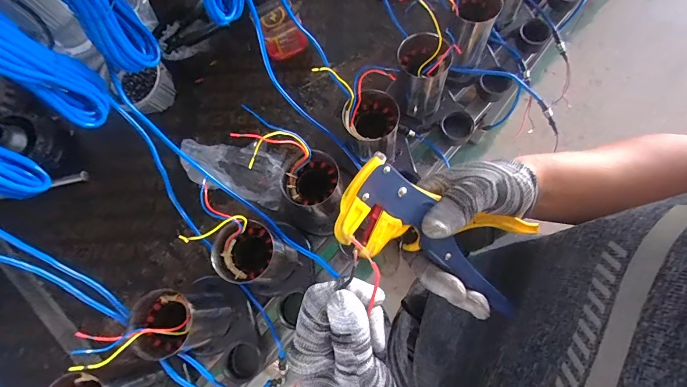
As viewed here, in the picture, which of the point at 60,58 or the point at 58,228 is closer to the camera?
the point at 60,58

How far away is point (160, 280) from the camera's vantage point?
689mm

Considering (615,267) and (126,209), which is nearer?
(615,267)

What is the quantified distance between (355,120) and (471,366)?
417 mm

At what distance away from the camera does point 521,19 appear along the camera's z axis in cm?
73.9

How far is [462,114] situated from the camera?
68.5 centimetres

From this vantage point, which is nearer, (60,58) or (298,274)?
(60,58)

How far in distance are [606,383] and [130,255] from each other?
771mm

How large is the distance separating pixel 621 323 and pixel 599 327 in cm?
1.3

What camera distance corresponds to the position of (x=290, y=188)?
55.5 centimetres

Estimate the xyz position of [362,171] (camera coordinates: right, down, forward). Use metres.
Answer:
(0.015, -0.016, 0.254)

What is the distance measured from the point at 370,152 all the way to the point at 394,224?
407 mm

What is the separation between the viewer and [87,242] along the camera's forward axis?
2.364 ft

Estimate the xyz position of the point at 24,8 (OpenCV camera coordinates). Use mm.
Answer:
(-479, -279, 542)

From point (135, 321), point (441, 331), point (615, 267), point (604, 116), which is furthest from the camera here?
point (604, 116)

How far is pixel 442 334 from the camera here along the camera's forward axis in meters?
0.371

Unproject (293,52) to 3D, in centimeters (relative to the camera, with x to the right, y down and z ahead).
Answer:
(-11.1, -31.9, 78.0)

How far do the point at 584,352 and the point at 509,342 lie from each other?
2.74 inches

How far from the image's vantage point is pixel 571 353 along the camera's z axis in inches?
8.35

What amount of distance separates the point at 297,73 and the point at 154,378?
0.648 m

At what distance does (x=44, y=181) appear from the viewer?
43.5cm

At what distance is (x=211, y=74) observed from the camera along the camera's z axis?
0.807m

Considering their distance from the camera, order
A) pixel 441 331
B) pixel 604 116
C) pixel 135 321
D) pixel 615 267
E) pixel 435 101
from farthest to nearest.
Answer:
pixel 604 116
pixel 435 101
pixel 135 321
pixel 441 331
pixel 615 267
